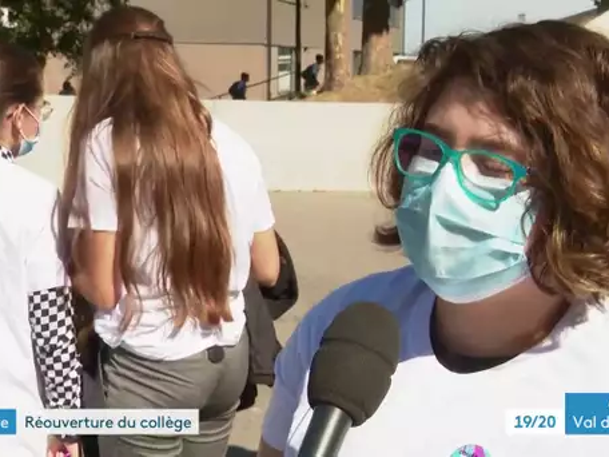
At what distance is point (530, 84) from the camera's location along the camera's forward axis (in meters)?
1.36

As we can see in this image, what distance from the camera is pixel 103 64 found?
2.55m

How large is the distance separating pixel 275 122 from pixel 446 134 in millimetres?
11047

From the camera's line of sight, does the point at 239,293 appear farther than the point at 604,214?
Yes

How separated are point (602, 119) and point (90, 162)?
147 cm

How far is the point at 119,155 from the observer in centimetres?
242

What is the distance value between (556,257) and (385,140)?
43 cm

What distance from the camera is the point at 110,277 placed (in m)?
2.48

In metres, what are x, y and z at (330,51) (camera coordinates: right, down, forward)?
(0.46, -3.14, 16.70)

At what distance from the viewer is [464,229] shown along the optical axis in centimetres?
153

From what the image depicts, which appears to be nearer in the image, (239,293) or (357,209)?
(239,293)

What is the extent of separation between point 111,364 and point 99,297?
0.22 meters

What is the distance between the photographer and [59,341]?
244 cm

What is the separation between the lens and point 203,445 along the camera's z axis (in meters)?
2.75

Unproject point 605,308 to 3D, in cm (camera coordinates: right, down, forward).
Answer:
(47, 12, 146)

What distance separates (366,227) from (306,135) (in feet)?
9.33

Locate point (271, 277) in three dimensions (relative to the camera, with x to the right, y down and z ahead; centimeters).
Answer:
(-10, 15, 290)

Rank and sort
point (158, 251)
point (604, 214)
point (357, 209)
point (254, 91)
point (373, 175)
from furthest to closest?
point (254, 91) → point (357, 209) → point (158, 251) → point (373, 175) → point (604, 214)

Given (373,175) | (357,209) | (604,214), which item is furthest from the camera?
(357,209)

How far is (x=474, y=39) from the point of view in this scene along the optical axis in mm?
1481

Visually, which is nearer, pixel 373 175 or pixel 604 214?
pixel 604 214

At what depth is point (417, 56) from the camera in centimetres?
163

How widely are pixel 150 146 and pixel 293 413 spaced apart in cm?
104
